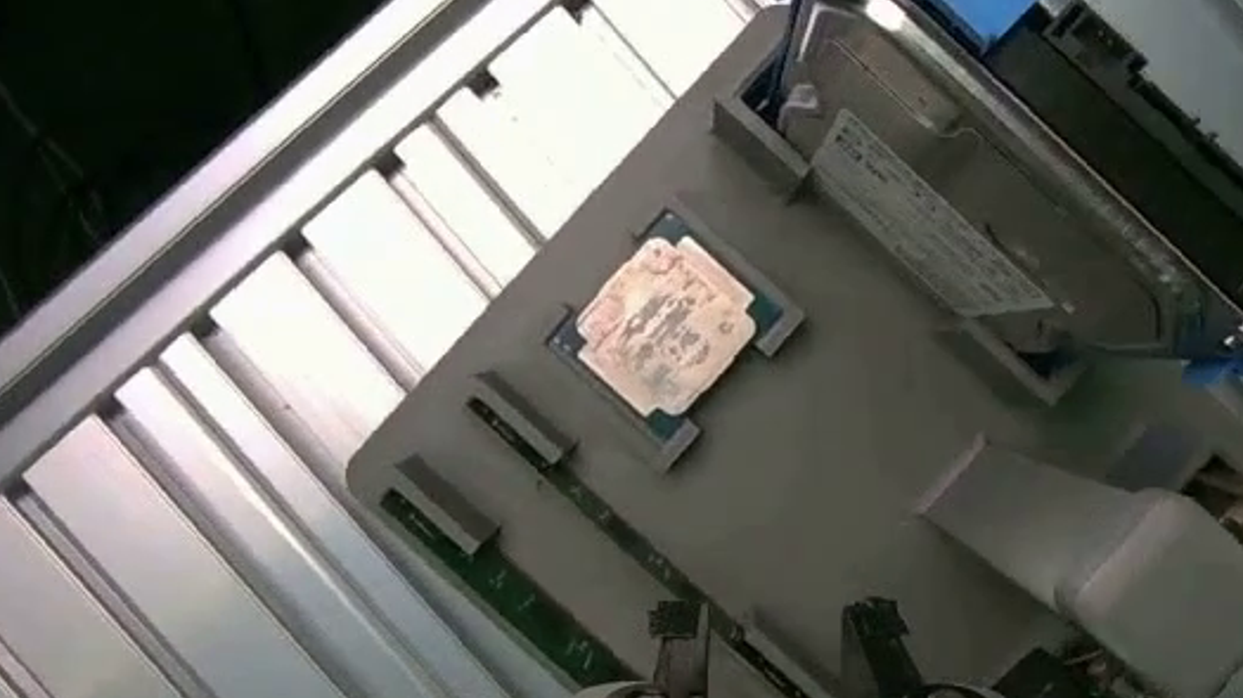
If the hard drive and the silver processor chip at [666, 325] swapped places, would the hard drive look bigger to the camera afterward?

no

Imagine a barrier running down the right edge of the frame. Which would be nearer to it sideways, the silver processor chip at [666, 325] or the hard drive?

the hard drive

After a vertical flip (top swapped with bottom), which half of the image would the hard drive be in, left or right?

right

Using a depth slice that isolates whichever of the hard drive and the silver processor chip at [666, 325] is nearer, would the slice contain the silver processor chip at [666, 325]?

no

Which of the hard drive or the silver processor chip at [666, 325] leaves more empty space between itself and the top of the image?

the silver processor chip

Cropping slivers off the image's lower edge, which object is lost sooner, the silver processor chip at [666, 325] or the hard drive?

the silver processor chip

